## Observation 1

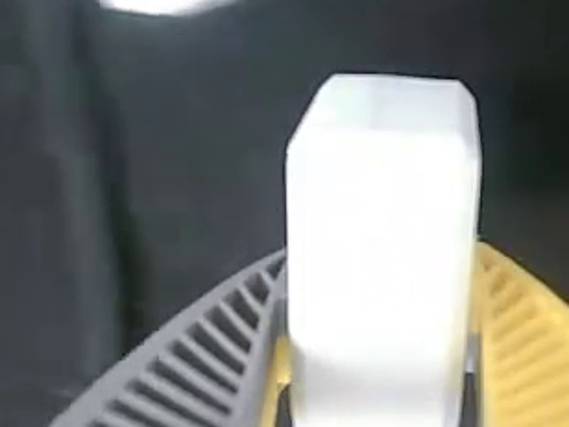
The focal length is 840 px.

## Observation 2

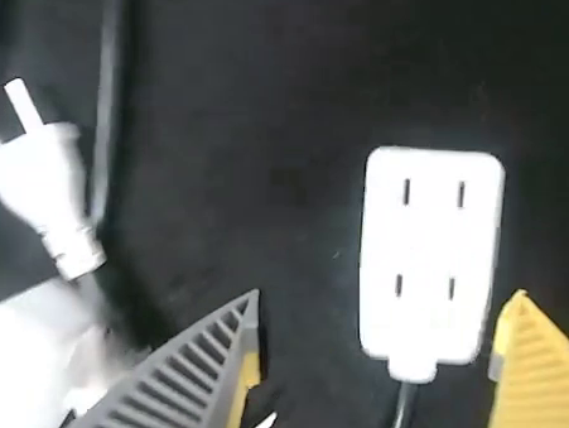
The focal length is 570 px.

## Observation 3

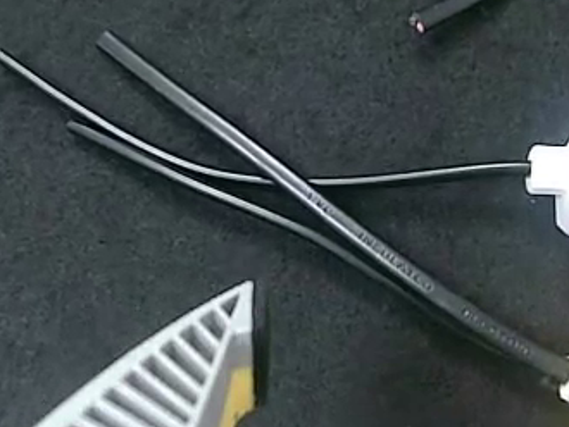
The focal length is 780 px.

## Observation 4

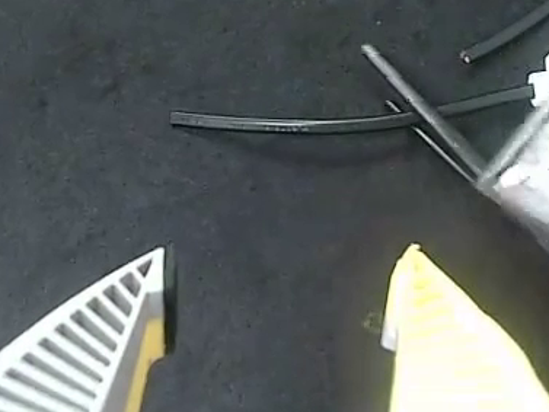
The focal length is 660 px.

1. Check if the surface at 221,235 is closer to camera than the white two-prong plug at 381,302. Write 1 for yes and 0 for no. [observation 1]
0
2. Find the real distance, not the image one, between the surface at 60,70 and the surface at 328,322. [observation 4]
Close to 13.9 cm.
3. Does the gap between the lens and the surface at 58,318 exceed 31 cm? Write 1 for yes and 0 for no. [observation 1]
0
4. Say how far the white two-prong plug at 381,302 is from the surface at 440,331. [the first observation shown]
I get 0.8 cm.
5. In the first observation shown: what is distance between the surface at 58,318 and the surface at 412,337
7.8 cm
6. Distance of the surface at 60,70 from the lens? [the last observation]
About 25.1 cm from the camera.
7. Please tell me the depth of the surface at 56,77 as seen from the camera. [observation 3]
Roughly 18.8 cm from the viewpoint.
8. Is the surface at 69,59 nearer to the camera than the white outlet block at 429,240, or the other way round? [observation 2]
The closer one is the white outlet block at 429,240.
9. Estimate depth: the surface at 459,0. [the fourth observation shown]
I'd estimate 24.3 cm.
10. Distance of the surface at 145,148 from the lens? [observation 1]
Around 14.2 cm.
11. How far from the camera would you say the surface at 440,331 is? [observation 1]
Approximately 10.4 cm.
